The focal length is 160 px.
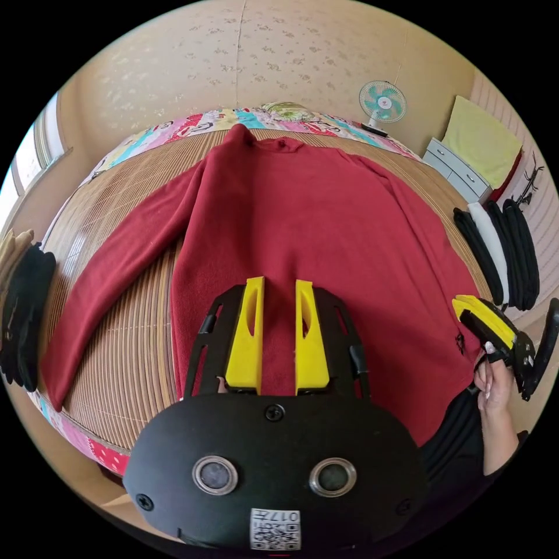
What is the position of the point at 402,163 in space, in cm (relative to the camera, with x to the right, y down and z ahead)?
(74.1, -75.3, 67.3)

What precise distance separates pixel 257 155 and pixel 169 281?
453mm

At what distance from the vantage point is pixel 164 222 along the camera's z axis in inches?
9.72

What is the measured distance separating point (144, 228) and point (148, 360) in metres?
0.243

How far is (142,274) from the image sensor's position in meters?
0.218

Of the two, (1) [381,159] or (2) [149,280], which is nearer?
(2) [149,280]

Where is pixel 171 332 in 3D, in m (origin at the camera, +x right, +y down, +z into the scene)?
(-0.151, 0.064, 0.188)

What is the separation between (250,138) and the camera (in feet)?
1.374

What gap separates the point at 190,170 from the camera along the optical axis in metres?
0.337

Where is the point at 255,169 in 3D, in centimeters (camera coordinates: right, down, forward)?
(-7.1, -31.0, 37.0)

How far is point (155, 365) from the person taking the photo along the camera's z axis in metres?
0.164

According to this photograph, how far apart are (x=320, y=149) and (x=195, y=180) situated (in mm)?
487

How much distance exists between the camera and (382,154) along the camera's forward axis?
688mm

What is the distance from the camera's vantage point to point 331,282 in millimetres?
246

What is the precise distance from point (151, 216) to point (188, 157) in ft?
1.211

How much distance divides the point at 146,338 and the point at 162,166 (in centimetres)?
61.5

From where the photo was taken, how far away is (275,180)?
356 mm

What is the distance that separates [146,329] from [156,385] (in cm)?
7.9

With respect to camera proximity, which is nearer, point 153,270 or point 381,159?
point 153,270

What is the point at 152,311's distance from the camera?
7.71 inches
